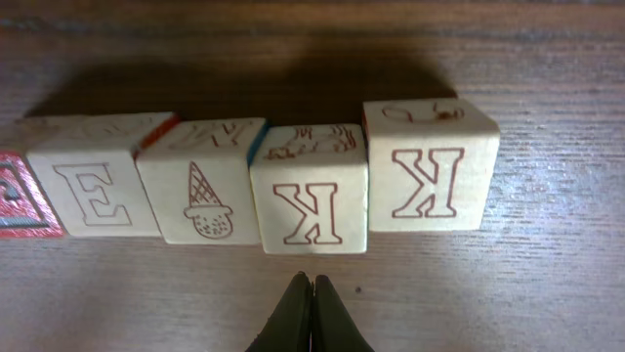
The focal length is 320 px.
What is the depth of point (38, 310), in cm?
16.6
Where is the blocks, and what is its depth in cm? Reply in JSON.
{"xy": [265, 196], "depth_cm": 8.4}
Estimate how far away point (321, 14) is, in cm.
8.9
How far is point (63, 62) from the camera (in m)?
0.101
